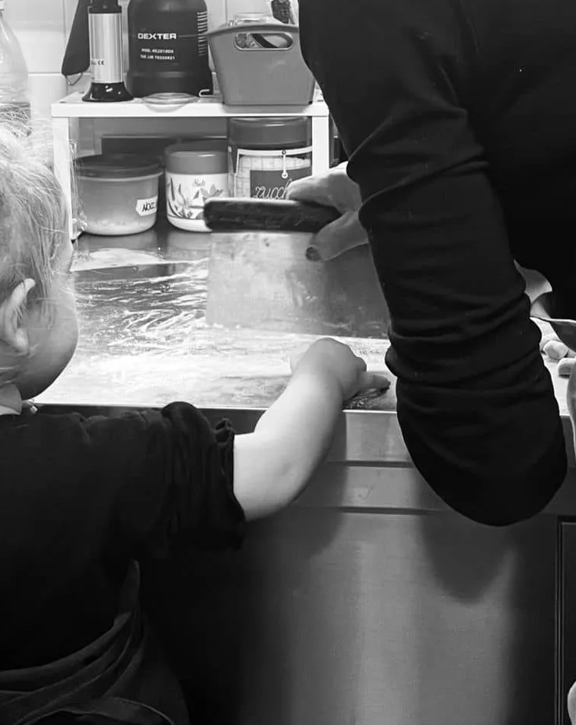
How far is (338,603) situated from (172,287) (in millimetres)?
503

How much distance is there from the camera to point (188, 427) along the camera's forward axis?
991mm

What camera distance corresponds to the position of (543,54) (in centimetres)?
72

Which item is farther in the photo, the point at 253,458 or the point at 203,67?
the point at 203,67

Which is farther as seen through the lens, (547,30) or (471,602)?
(471,602)

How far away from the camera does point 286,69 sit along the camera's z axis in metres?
1.69

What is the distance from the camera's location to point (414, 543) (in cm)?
117

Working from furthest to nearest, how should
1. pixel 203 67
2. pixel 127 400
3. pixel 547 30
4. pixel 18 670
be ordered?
pixel 203 67 → pixel 127 400 → pixel 18 670 → pixel 547 30

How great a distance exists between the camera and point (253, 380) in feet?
3.95

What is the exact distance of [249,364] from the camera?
1.25 m

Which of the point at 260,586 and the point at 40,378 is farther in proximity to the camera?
the point at 260,586

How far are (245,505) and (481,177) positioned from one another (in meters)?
0.37

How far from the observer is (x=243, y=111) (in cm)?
171

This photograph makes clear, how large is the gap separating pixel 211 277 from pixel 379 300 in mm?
190

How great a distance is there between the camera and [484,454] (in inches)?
32.5

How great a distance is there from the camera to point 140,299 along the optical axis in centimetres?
151

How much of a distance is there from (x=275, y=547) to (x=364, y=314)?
0.30 metres

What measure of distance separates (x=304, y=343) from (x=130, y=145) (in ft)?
2.68

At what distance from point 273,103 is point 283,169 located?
0.09 meters

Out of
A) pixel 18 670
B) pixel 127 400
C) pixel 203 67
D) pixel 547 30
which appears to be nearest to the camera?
pixel 547 30

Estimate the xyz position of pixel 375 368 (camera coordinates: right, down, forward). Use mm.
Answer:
(81, 5, 1225)

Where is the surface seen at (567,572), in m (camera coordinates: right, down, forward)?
(0.24, 0.18, 1.15)

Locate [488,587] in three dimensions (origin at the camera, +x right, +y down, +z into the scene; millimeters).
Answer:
(175, 195, 1174)
